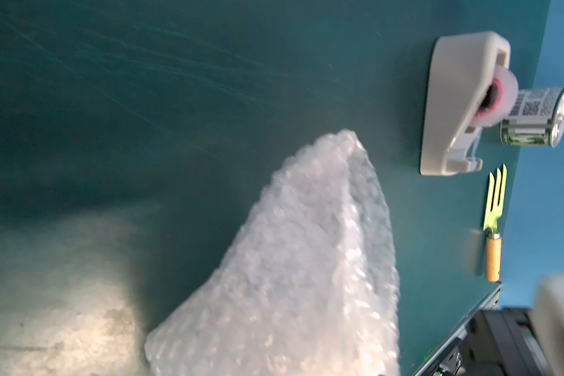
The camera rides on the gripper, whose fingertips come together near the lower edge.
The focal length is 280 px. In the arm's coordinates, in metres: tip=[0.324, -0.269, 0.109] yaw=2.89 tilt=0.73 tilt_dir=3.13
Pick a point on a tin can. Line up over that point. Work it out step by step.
Tin can: pixel (533, 125)
Going straight down, the gripper lands at: (202, 261)
Error right in the picture ≈ 0.443 m
Error up in the picture ≈ 0.057 m
Picture right, in the arm's axes = (cos(yaw), sin(yaw)) = (cos(2.89), sin(2.89)) = (-0.969, 0.249)
Picture up, in the arm's axes = (-sin(yaw), cos(yaw)) = (-0.249, -0.969)
Move = error right × picture right + error up × picture up = 0.443 × (-0.969, 0.249) + 0.057 × (-0.249, -0.969) = (-0.443, 0.055) m
Target = tip + move = (0.324, -0.269) + (-0.443, 0.055) = (-0.119, -0.214) m
Length of the move = √((-0.443)² + 0.055²) = 0.446 m
Lined up before the move (within 0.02 m)? 0.446 ≥ 0.02, so no
